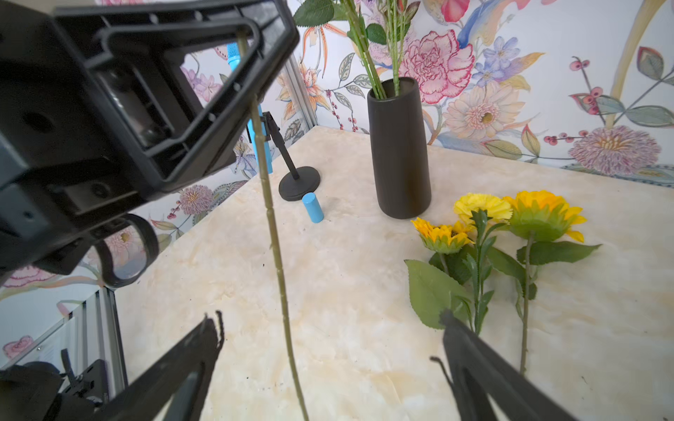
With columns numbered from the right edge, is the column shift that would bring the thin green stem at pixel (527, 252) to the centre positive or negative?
Positive.
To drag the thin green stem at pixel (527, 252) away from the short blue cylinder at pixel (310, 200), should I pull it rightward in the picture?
Yes.
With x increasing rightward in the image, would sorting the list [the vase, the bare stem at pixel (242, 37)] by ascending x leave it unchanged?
No.
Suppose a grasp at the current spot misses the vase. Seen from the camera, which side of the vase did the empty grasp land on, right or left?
Left.
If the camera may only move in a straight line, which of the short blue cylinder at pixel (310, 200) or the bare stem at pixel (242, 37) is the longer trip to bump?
The short blue cylinder.
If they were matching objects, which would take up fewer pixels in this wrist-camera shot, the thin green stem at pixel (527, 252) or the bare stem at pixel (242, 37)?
The thin green stem.
